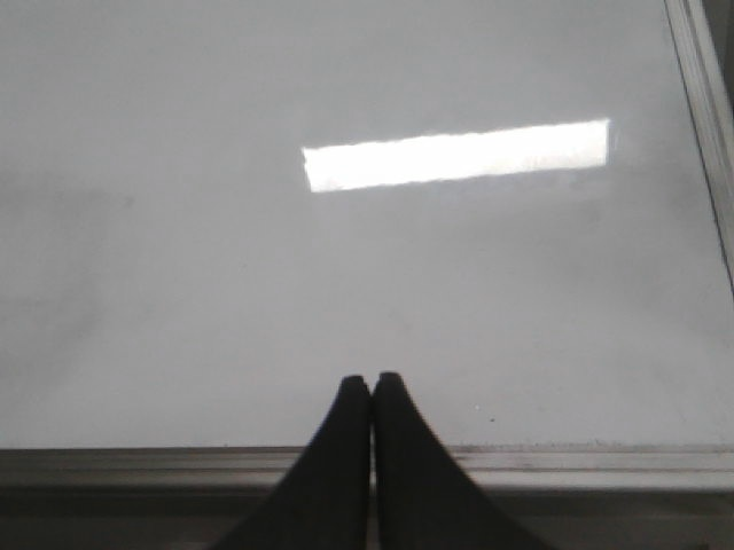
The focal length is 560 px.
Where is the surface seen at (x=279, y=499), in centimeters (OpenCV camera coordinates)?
(-1.2, 3.0, 7.1)

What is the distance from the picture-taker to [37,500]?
10.80 inches

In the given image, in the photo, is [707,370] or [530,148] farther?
[530,148]

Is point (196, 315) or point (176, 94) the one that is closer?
point (196, 315)

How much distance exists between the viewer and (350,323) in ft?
0.921

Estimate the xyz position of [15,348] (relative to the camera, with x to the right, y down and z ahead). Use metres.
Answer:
(-0.188, 0.045, 0.299)

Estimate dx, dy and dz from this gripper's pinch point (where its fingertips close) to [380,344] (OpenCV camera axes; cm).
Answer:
(0.4, 0.8, 15.9)

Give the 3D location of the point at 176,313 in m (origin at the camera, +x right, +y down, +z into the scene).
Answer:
(-0.102, 0.026, 0.293)

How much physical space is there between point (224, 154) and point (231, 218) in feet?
0.131

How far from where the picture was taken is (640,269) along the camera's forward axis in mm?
274

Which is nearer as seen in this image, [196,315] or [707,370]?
[707,370]

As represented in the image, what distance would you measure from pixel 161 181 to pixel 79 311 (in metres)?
0.082

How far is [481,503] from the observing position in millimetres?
70

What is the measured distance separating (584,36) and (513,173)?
0.093m

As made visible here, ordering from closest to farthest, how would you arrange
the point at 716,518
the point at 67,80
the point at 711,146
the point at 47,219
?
the point at 716,518 < the point at 711,146 < the point at 47,219 < the point at 67,80

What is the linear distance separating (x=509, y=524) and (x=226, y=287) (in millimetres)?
248

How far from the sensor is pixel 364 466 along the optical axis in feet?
0.261

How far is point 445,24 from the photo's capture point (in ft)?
1.076

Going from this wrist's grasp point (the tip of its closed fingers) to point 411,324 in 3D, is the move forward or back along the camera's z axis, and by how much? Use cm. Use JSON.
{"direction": "forward", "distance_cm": 16.0}

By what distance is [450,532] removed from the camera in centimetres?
6.3

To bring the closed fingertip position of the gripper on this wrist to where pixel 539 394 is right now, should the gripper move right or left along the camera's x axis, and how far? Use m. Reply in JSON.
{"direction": "right", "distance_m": 0.077}

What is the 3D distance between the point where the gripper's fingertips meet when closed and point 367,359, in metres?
0.158

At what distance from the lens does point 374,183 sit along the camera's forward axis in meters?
0.303

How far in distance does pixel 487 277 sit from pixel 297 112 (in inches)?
5.64

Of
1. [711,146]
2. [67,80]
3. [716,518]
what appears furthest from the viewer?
[67,80]

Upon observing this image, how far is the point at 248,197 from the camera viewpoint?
0.309 metres

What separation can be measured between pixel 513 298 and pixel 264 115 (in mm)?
173
